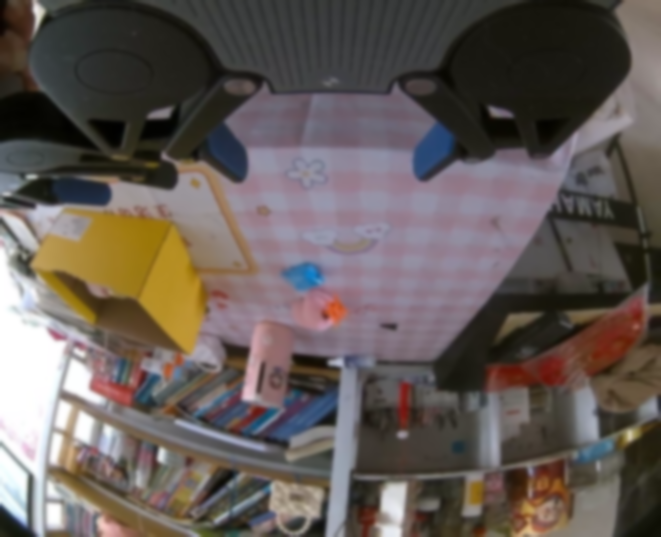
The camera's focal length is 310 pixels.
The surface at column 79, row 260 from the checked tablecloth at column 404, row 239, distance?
0.432 m

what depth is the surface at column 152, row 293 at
0.339 m

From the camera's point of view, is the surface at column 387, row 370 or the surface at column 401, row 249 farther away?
the surface at column 387, row 370

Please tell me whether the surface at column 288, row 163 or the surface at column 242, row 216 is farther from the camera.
the surface at column 242, row 216

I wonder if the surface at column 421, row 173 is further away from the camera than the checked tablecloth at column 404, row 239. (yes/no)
no

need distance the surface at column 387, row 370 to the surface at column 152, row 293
0.658 m

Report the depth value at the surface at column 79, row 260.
0.317 m

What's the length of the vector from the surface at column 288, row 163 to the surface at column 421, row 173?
0.188 m

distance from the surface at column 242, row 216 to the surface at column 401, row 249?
0.198 m

